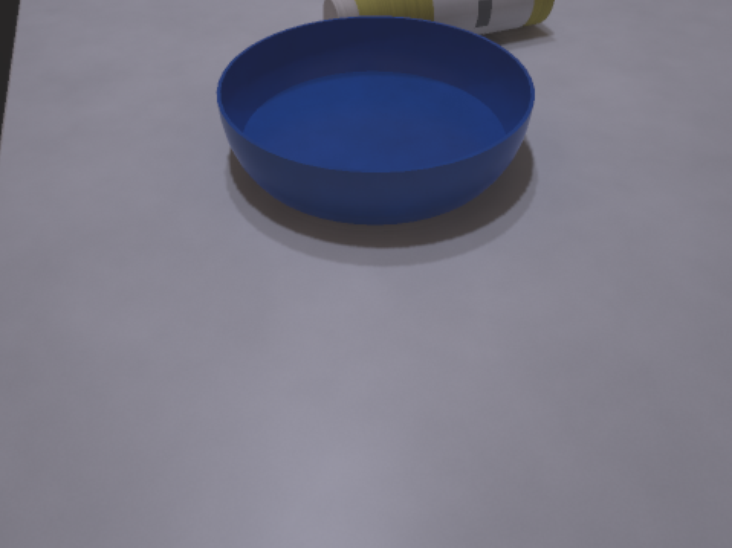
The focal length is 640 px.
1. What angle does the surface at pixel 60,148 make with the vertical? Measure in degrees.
about 90°
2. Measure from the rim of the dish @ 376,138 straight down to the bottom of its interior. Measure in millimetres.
about 30 mm
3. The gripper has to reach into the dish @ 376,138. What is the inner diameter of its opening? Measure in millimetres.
about 144 mm
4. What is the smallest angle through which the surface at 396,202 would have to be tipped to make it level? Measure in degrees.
about 78°
